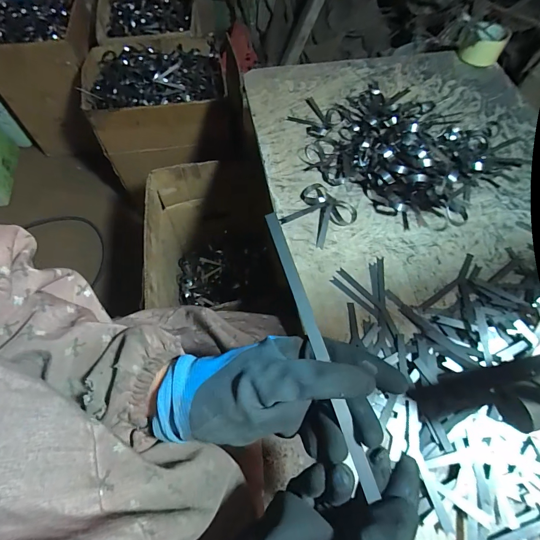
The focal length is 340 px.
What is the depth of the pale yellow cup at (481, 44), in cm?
69.8
